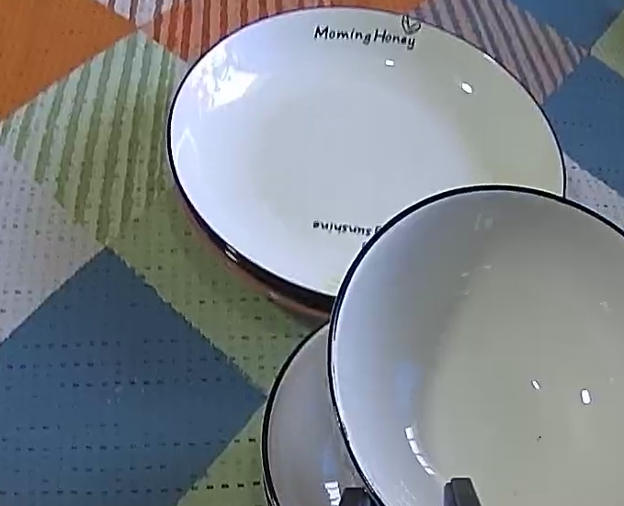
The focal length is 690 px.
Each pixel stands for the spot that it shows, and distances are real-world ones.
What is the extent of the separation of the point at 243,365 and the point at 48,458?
102mm

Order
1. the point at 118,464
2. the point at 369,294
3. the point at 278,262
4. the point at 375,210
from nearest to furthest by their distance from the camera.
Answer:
1. the point at 369,294
2. the point at 118,464
3. the point at 278,262
4. the point at 375,210

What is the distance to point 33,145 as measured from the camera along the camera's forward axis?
14.97 inches

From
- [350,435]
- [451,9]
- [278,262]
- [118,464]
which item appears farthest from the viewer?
[451,9]

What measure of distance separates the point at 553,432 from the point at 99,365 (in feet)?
0.698

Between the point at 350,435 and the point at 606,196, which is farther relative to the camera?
the point at 606,196

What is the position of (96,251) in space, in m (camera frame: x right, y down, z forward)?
(-0.112, -0.003, 0.345)

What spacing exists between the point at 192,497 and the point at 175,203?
0.520 feet

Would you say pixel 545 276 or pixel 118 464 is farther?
pixel 118 464

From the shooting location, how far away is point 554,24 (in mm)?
510

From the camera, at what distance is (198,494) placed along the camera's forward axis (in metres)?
0.282

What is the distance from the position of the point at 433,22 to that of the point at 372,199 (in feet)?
0.677

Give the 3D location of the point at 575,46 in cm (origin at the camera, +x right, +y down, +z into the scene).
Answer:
(20.1, -16.8, 49.6)

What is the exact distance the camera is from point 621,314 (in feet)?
0.621

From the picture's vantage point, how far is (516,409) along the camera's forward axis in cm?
18.5

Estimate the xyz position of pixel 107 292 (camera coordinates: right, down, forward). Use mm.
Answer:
(-103, 18, 332)

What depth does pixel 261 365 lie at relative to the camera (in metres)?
0.320

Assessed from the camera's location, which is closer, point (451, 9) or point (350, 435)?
point (350, 435)

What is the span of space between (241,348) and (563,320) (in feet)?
0.564

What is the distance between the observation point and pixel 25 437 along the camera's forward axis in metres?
0.287

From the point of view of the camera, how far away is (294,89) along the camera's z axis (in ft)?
1.256

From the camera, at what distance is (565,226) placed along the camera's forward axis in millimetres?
194

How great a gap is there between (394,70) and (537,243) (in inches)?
9.06
